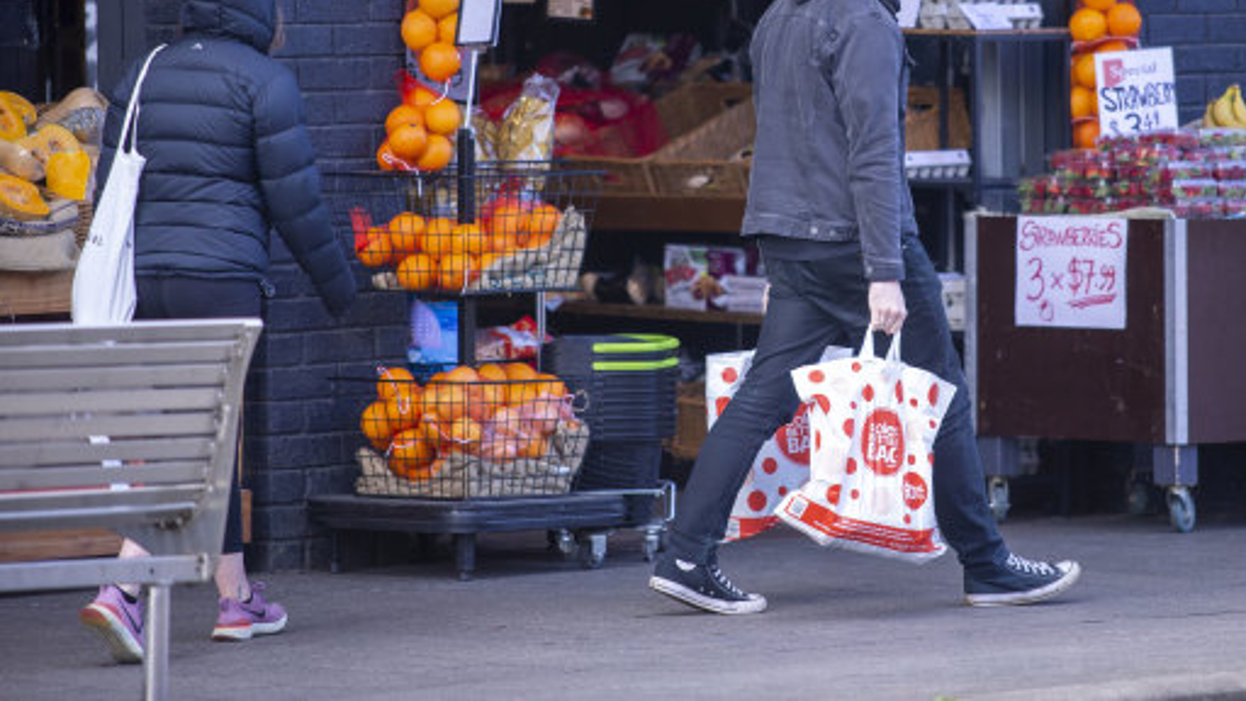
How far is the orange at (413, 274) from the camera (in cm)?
1493.5
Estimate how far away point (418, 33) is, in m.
15.431
